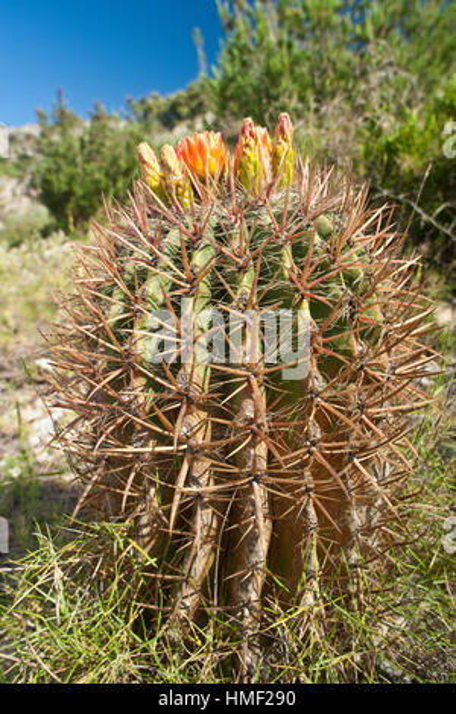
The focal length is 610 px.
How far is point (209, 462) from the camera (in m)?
0.34
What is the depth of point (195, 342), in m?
0.33
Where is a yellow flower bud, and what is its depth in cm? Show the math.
Location: (283, 151)
Opposite edges: (283, 113), (283, 186)
Apparent size = 186 - 113 = 73 px
Actual size ~ 4.6 cm
Depth = focal length * actual size / apparent size = 610 * 4.6 / 73 = 38.4 cm
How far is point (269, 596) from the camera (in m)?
0.35
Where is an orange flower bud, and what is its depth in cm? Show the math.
Location: (253, 155)
Opposite edges: (250, 119), (257, 190)
Apparent size = sqrt((257 - 250)**2 + (190 - 119)**2) = 71 px
Actual size ~ 4.5 cm
Depth = focal length * actual size / apparent size = 610 * 4.5 / 71 = 38.7 cm
